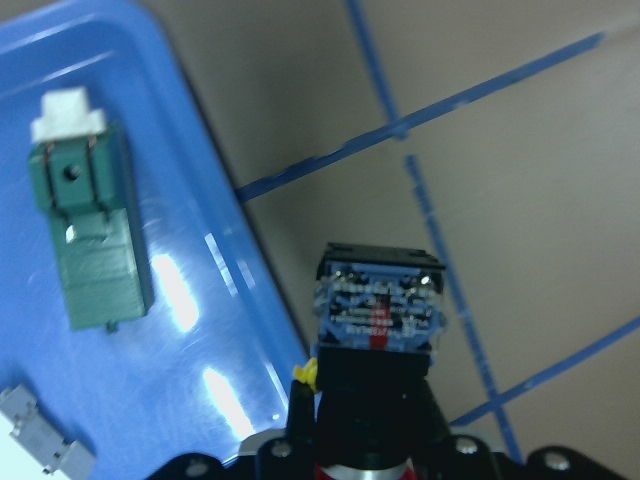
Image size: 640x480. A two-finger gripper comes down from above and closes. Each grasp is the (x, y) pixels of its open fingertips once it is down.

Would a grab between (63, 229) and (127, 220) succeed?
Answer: No

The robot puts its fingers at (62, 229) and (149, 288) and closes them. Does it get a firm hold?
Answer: No

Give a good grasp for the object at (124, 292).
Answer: [[35, 223], [151, 209]]

